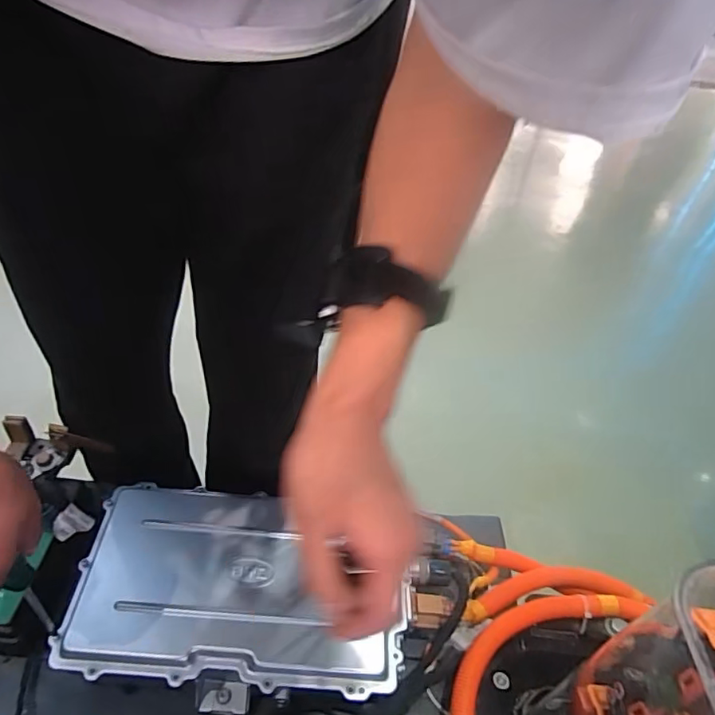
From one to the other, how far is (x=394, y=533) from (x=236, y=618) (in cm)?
28.2

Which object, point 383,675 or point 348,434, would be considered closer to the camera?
point 348,434

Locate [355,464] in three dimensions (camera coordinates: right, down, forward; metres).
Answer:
(-0.003, 0.060, 0.276)

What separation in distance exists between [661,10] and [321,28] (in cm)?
25.6

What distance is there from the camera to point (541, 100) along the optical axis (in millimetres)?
249

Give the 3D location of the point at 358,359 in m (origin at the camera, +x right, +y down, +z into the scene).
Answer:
(-0.001, 0.005, 0.298)

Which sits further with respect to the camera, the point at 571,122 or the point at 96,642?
the point at 96,642

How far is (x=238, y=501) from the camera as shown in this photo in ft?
1.83

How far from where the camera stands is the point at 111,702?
451 millimetres

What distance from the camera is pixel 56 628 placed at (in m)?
0.44

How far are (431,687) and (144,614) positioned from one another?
296 mm

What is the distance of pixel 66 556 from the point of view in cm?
49.3

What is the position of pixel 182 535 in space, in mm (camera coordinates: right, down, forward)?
(-186, 192, 521)

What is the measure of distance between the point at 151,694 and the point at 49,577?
6.07 inches

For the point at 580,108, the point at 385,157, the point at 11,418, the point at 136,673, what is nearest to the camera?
the point at 580,108

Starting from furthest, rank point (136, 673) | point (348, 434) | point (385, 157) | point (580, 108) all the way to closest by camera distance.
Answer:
point (136, 673), point (385, 157), point (348, 434), point (580, 108)

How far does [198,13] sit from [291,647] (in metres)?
0.50

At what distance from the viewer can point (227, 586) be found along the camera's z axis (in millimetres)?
482

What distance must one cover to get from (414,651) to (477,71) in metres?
0.51

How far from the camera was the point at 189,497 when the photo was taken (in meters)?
0.56

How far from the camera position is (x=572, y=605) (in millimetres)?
527

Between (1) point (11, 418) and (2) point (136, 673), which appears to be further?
(1) point (11, 418)

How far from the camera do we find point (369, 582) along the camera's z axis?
10.12 inches
